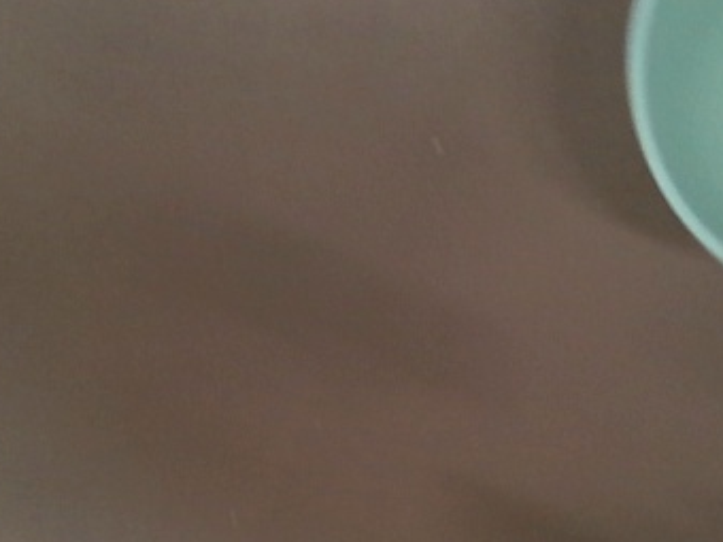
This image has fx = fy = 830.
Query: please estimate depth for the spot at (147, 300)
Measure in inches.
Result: 12.7 in
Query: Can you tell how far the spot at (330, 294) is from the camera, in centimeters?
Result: 29.1 cm
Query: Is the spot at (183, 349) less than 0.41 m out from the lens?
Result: yes
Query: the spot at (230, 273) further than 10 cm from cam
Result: yes
